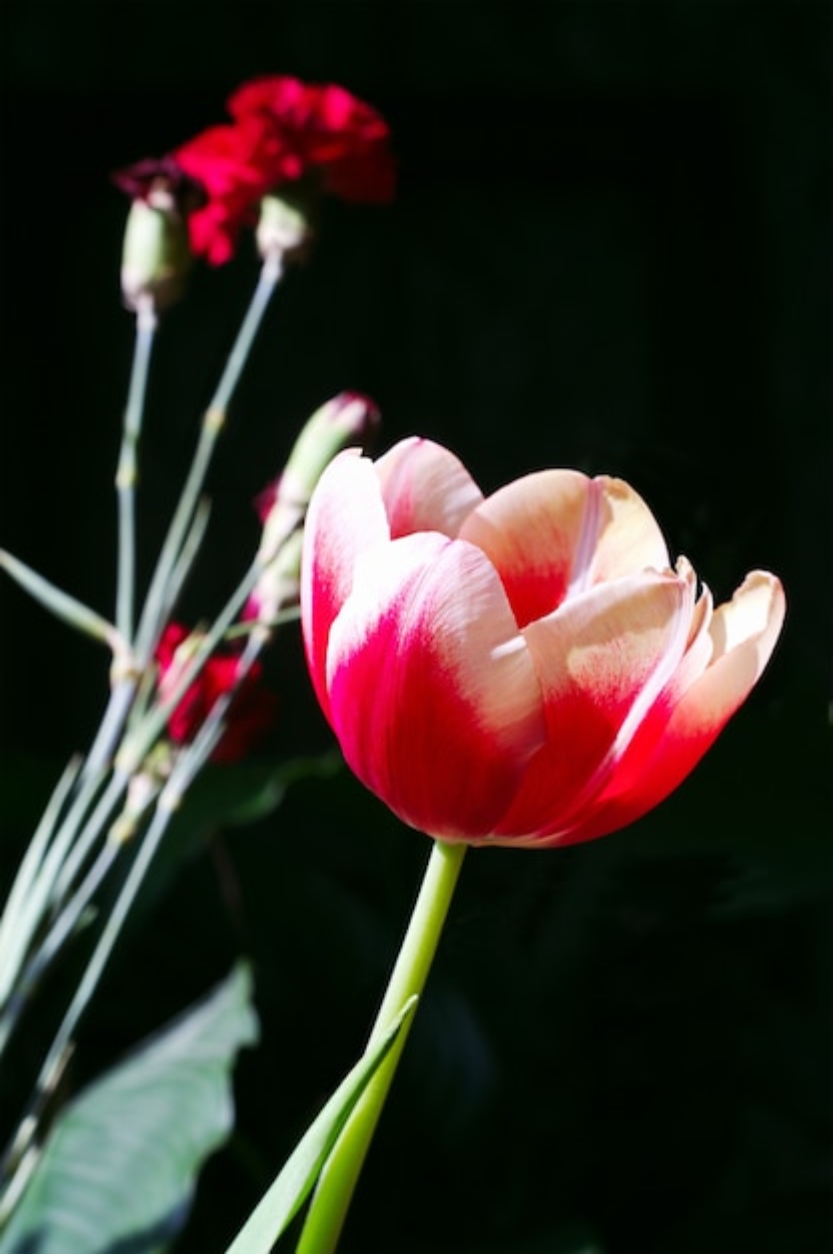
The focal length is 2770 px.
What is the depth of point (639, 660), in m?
0.429
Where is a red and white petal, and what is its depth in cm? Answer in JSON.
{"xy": [435, 686], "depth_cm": 43.2}
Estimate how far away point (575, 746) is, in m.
0.435
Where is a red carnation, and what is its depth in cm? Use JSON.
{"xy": [283, 157], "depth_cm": 58.0}
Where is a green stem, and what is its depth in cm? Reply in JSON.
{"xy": [201, 463], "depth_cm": 57.2}
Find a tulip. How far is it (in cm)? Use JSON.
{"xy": [517, 648], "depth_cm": 43.3}
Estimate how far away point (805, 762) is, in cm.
60.7
